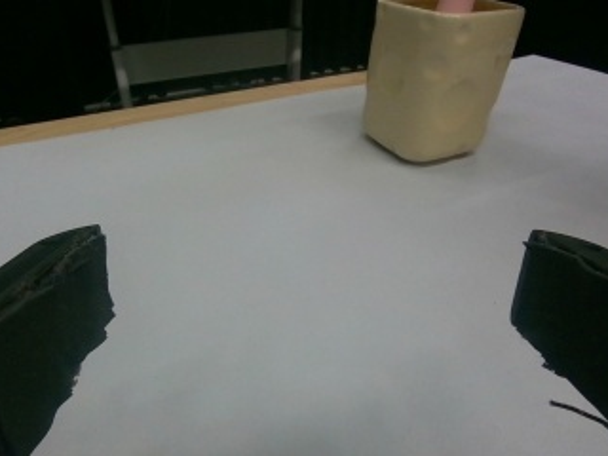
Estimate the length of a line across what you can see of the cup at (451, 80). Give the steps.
Actual size ≈ 9.7 cm
Edges: (369, 67), (499, 88)
Size in pixels = sqrt((499 - 369)^2 + (88 - 67)^2) = 132 px
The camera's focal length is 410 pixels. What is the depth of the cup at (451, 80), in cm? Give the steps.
Distance = focal length * actual size / size in pixels = 410 * 9.7 / 132 = 30.1 cm
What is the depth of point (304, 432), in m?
0.159
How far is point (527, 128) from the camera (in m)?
0.392
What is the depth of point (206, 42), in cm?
165.5
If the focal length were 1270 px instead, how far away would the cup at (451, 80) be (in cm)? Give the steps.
Distance = focal length * actual size / size in pixels = 1270 * 9.7 / 132 = 93.3 cm
